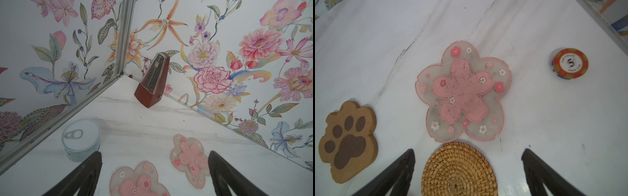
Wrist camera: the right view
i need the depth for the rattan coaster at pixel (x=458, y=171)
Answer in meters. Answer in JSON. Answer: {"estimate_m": 0.154}
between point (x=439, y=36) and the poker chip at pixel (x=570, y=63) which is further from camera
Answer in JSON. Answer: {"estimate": "point (x=439, y=36)"}
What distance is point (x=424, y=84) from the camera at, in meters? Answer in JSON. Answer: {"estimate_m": 0.189}
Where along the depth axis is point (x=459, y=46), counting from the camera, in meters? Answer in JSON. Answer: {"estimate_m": 0.189}
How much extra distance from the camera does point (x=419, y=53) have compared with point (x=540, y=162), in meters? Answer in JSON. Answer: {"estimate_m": 0.128}
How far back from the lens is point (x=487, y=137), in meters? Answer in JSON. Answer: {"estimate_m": 0.156}
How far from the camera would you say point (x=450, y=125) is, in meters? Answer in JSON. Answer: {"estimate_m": 0.171}
